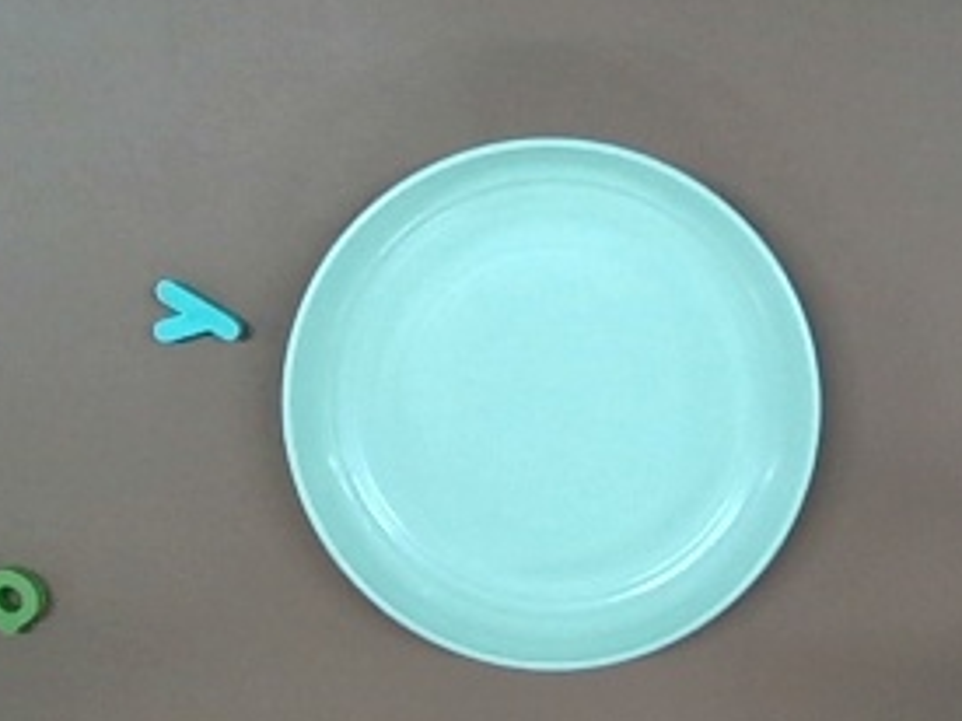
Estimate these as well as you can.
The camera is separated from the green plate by 0.520 m.
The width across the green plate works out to 0.201 m.
